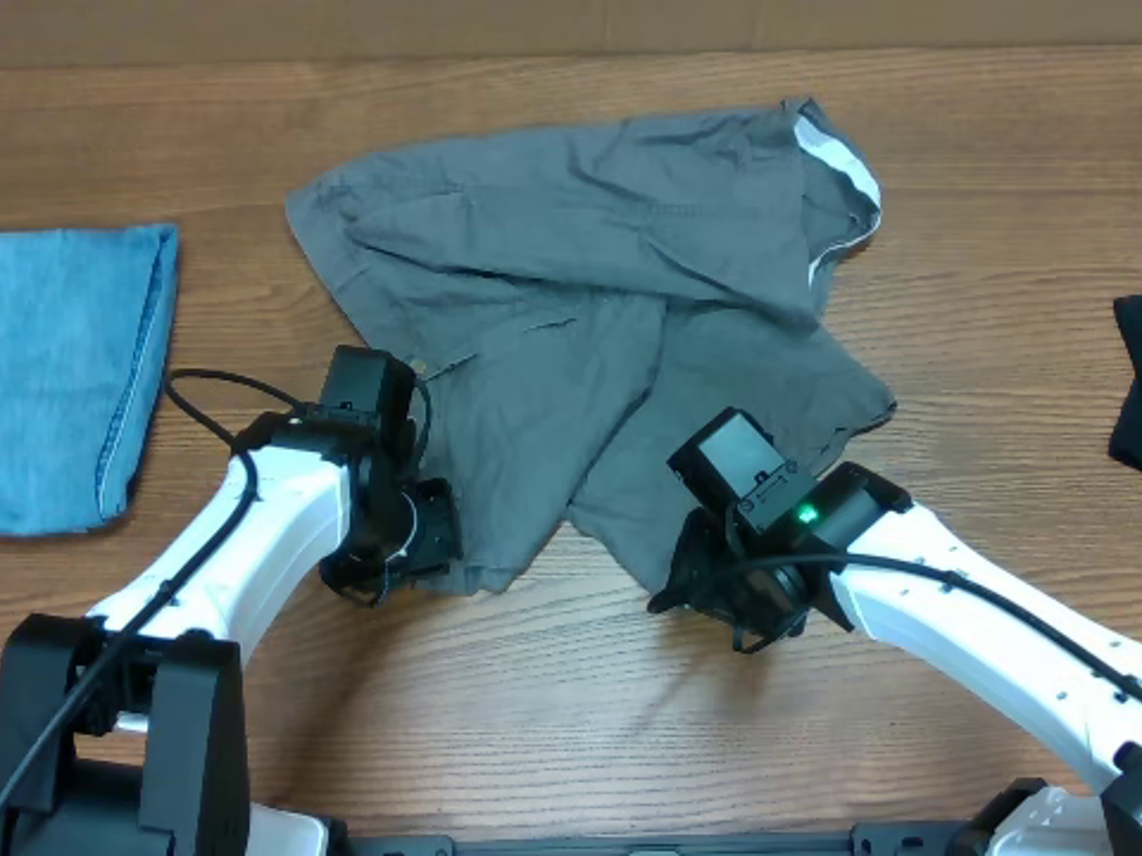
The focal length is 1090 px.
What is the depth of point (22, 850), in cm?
43.6
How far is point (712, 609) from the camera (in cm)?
75.6
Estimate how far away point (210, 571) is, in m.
0.501
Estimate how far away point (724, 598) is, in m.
0.749
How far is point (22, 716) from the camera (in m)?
0.436
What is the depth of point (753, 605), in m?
0.730
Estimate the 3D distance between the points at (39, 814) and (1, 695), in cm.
5.1
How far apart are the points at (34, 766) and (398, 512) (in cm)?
33.5
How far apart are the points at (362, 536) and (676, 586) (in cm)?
21.5
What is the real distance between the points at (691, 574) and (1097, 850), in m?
0.302
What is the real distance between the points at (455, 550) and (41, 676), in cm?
37.3
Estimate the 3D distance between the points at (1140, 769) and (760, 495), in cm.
27.1
